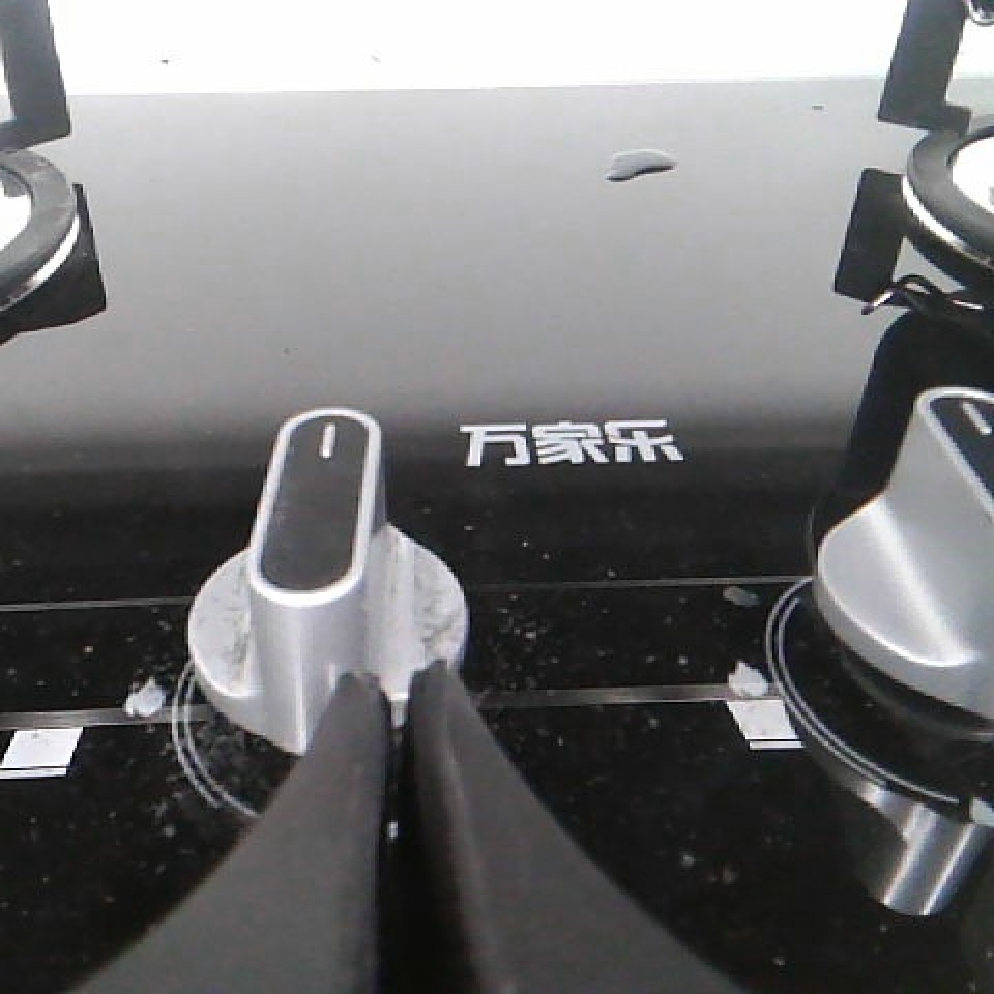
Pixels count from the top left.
State the lateral offset of the silver stove knob at x=322, y=572 with respect to the gripper tips. (in inches) Answer in JSON. Use signs: + is right. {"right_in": -0.4}
I'd like to know the vertical offset, gripper frame, from my fingers' line to the silver stove knob at x=322, y=572. (in inches) Answer in JSON. Positive means up. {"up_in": 0.5}
Report the depth value at the silver stove knob at x=322, y=572. (in inches) Answer in JSON. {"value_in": 5.2}
